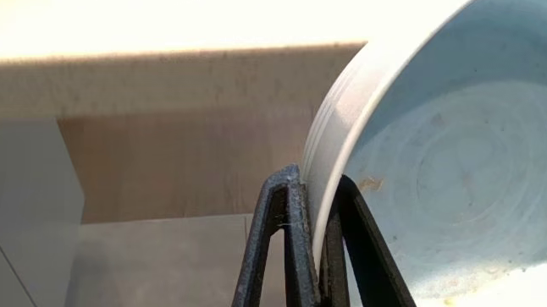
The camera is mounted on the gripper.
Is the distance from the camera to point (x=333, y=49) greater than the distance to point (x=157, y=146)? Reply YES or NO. NO.
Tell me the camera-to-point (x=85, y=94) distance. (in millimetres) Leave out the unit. 304
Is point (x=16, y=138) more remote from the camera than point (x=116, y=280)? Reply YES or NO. NO.
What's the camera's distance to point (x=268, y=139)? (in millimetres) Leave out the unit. 1496
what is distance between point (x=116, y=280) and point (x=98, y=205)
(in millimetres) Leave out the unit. 229
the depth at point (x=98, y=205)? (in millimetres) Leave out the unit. 1315
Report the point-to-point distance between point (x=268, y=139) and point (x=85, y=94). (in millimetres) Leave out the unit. 1196
